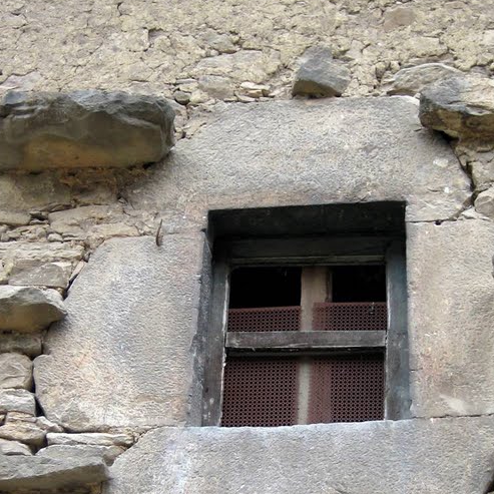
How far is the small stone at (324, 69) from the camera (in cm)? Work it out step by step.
Endpoints: (294, 75), (350, 75)
True span ≈ 19.2 cm
Apparent span = 350 − 294 = 56 px
Focal length ≈ 1350 px
Depth = focal length × true span ÷ apparent span = 1350 × 19.2 ÷ 56 = 462.9 cm
